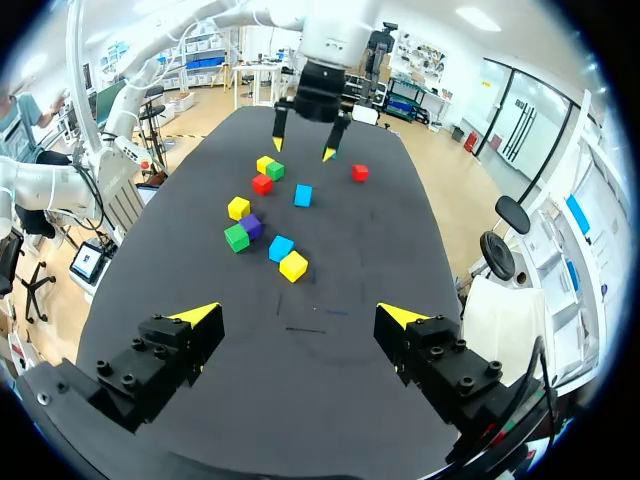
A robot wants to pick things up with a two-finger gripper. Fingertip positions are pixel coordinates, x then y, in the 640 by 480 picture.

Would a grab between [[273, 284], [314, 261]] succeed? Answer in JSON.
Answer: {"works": true}

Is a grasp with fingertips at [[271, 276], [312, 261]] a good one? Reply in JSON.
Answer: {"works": true}

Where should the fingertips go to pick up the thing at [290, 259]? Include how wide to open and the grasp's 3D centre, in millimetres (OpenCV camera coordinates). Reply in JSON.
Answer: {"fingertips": [[272, 281], [311, 259]], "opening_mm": 74, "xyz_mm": [-21, 59, 327]}

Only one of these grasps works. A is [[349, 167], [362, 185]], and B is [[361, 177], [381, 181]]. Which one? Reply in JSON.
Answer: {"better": "A", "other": "finger_hits_object"}

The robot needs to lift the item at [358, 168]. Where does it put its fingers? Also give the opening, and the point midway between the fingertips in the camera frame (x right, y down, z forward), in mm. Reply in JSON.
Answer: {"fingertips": [[347, 171], [369, 180]], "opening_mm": 61, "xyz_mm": [133, -143, 510]}

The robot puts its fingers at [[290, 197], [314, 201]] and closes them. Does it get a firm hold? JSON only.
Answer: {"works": true}

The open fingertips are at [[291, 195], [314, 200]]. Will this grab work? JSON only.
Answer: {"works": true}

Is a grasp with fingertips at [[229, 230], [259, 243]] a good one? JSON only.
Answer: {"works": true}

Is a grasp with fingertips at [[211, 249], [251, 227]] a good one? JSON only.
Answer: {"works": false, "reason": "finger_hits_object"}

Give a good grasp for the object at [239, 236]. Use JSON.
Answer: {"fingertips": [[223, 250], [265, 226]]}

